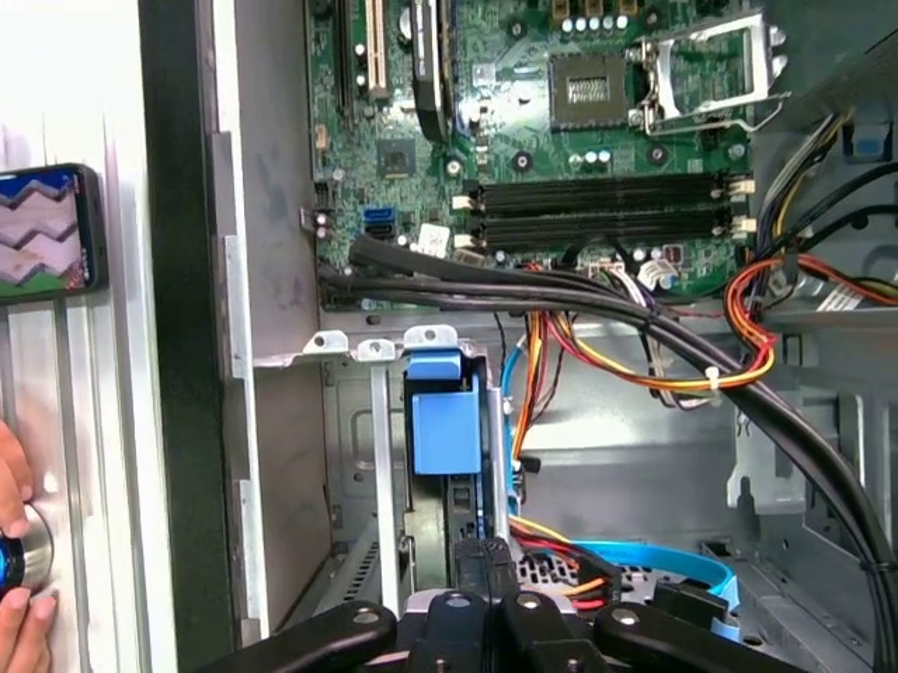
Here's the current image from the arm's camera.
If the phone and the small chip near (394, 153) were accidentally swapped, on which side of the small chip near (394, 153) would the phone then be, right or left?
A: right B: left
A
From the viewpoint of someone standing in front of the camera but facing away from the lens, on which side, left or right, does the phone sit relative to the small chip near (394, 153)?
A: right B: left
B
